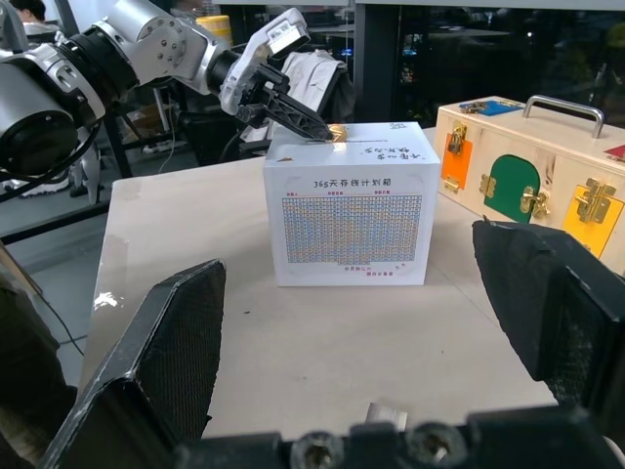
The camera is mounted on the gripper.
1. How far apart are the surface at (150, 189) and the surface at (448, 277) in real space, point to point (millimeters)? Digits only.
462
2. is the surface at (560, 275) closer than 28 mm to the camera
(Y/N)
N
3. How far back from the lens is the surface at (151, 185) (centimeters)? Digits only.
62.2
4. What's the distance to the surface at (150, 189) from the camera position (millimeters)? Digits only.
612
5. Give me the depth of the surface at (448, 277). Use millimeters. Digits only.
467
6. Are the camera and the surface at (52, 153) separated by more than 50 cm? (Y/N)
N
